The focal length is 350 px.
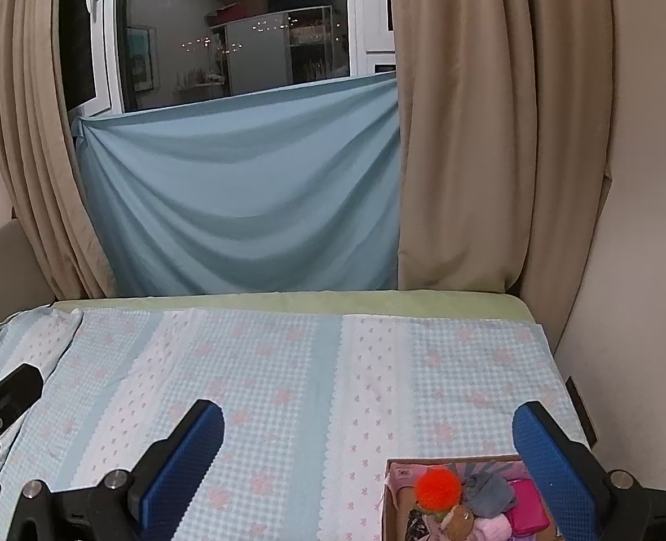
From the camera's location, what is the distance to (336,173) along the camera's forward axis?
1062mm

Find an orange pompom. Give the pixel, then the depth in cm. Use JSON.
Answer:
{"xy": [438, 487], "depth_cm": 43.0}

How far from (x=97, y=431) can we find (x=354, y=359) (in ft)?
2.216

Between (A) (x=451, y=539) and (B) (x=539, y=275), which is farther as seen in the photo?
(B) (x=539, y=275)

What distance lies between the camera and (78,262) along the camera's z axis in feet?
3.525

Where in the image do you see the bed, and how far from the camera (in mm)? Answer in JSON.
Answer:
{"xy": [274, 390], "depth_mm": 732}

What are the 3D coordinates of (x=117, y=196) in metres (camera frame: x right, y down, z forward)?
(-0.851, -0.306, 1.151)

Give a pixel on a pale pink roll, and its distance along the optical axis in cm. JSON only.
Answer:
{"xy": [494, 531], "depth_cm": 36.4}

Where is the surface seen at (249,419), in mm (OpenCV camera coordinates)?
(-181, 309, 668)

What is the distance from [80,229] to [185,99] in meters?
0.588

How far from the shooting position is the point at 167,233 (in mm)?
1225

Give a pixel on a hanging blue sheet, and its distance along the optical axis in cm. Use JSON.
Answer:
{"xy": [246, 192], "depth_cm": 111.8}

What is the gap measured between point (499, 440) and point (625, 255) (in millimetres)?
532

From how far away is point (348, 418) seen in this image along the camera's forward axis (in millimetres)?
655

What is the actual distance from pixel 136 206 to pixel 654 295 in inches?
62.75

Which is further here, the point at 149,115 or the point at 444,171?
the point at 149,115

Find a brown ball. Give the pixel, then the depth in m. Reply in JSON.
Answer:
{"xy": [459, 522], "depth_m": 0.383}

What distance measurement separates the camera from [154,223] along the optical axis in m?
1.197

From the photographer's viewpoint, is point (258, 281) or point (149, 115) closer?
point (149, 115)

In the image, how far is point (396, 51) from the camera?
70.0cm

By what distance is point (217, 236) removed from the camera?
3.978 ft

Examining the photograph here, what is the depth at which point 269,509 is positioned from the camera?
494mm
